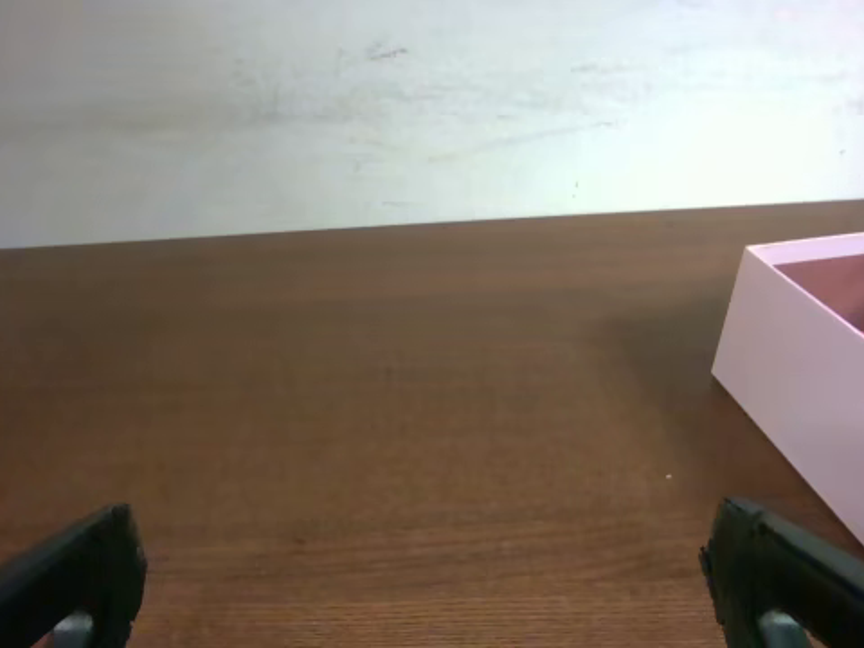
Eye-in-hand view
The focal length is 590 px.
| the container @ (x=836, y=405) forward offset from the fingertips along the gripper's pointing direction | 16.4 cm. |
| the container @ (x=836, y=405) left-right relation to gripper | Right. |
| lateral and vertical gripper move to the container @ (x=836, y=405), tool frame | Right 19.6 cm, then down 8.6 cm. |
